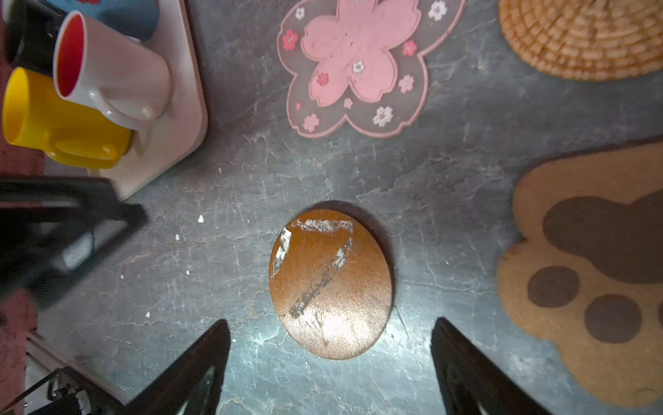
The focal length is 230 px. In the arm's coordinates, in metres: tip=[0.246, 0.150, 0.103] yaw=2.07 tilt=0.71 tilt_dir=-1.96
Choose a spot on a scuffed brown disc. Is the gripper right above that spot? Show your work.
Scuffed brown disc: at (330, 278)
Where the gripper would land: (378, 283)
Offset right in the picture ~ -0.038 m
Offset up in the picture ~ -0.001 m
Picture right, in the arm's axes = (cos(yaw), sin(yaw)) = (cos(2.07), sin(2.07)) = (-0.479, 0.878)
Picture up, in the arm's axes = (-sin(yaw), cos(yaw)) = (-0.878, -0.479)
Move = offset right * picture right + offset up * picture up = -0.038 * (-0.479, 0.878) + (-0.001) * (-0.878, -0.479) = (0.019, -0.033) m
Goal = tip + move = (0.246, 0.150) + (0.019, -0.033) = (0.265, 0.117) m
Distance to move = sqrt(0.019**2 + (-0.033)**2) = 0.038 m
Lined up (within 0.02 m)? 0.038 >= 0.02, so no
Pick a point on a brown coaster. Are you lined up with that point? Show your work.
Brown coaster: at (581, 278)
Where the gripper would land: (378, 283)
Offset right in the picture ~ 0.108 m
Offset up in the picture ~ 0.014 m
Picture right, in the arm's axes = (cos(yaw), sin(yaw)) = (cos(2.07), sin(2.07)) = (-0.479, 0.878)
Picture up, in the arm's axes = (-sin(yaw), cos(yaw)) = (-0.878, -0.479)
Move = offset right * picture right + offset up * picture up = 0.108 * (-0.479, 0.878) + 0.014 * (-0.878, -0.479) = (-0.064, 0.088) m
Goal = tip + move = (0.246, 0.150) + (-0.064, 0.088) = (0.182, 0.238) m
Distance to move = sqrt((-0.064)**2 + 0.088**2) = 0.109 m
Lined up (within 0.02 m)? 0.109 >= 0.02, so no
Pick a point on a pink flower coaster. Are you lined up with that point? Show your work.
Pink flower coaster: at (353, 48)
Where the gripper would land: (378, 283)
Offset right in the picture ~ -0.018 m
Offset up in the picture ~ 0.173 m
Picture right, in the arm's axes = (cos(yaw), sin(yaw)) = (cos(2.07), sin(2.07)) = (-0.479, 0.878)
Picture up, in the arm's axes = (-sin(yaw), cos(yaw)) = (-0.878, -0.479)
Move = offset right * picture right + offset up * picture up = -0.018 * (-0.479, 0.878) + 0.173 * (-0.878, -0.479) = (-0.143, -0.099) m
Goal = tip + move = (0.246, 0.150) + (-0.143, -0.099) = (0.103, 0.051) m
Distance to move = sqrt((-0.143)**2 + (-0.099)**2) = 0.174 m
Lined up (within 0.02 m)? 0.174 >= 0.02, so no
